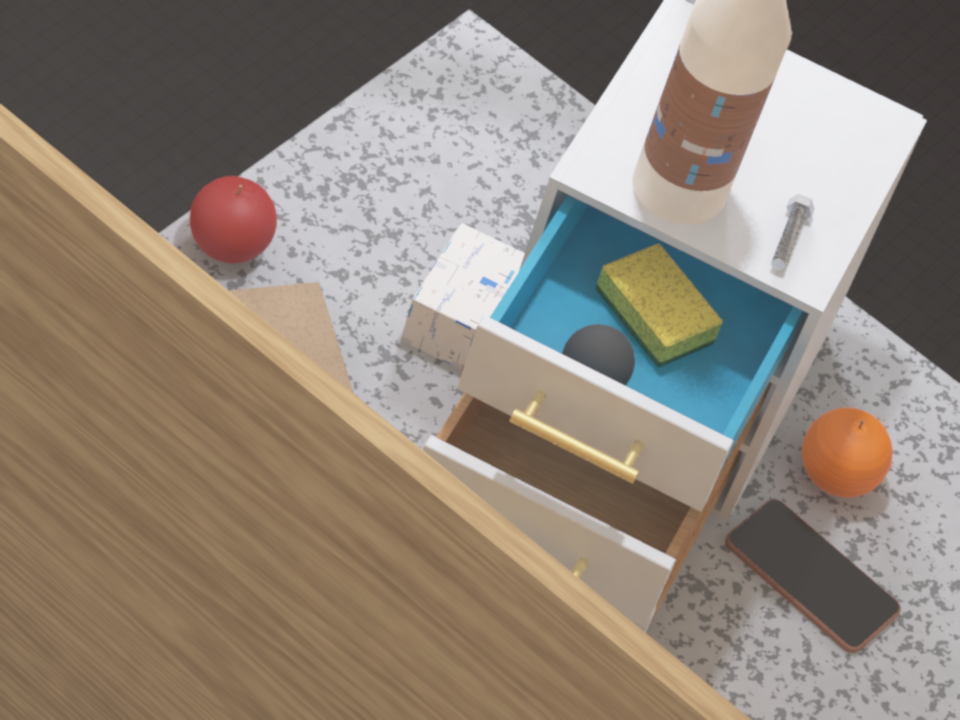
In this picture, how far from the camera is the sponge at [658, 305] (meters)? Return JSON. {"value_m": 2.48}
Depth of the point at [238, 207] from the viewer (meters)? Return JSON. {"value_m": 2.67}
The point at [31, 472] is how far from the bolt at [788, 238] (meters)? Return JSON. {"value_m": 0.62}
